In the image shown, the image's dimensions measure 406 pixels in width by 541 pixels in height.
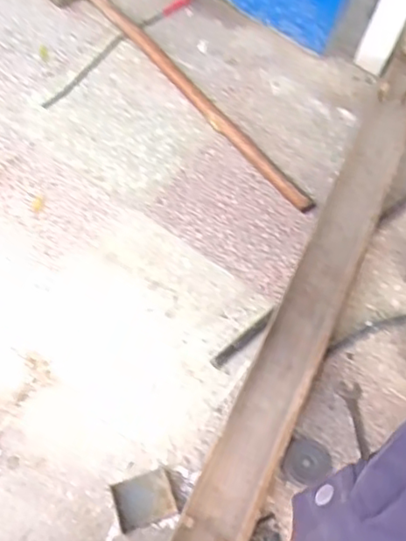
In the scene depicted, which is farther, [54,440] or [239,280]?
[239,280]

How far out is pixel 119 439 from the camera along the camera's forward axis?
1.181m

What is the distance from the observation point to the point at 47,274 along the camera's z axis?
4.285ft

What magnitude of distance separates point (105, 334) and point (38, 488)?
30.9 cm

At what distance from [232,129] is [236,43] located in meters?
0.304

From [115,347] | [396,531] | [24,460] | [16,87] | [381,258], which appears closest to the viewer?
[396,531]

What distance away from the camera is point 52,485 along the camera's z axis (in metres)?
1.135

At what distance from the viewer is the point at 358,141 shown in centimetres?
156.5

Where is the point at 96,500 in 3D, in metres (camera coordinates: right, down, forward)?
(-0.187, 0.405, 1.121)

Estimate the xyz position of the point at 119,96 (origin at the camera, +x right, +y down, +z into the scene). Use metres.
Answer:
(-0.208, -0.431, 1.584)

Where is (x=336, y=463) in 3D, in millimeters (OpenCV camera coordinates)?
(247, 357, 1171)

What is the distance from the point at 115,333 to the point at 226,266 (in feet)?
0.919

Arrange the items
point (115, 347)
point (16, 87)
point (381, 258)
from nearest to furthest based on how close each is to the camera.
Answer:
point (115, 347), point (381, 258), point (16, 87)

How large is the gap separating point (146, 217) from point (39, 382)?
0.424 m

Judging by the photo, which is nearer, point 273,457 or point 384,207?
point 273,457

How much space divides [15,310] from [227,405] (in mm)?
459

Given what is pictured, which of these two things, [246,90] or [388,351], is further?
[246,90]

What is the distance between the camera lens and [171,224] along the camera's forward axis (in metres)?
1.403

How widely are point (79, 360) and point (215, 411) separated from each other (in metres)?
0.284

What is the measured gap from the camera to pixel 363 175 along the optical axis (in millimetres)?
1502

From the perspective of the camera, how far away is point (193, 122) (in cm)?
155.9

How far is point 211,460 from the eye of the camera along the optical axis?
3.728 feet

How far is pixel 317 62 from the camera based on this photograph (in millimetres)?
1686
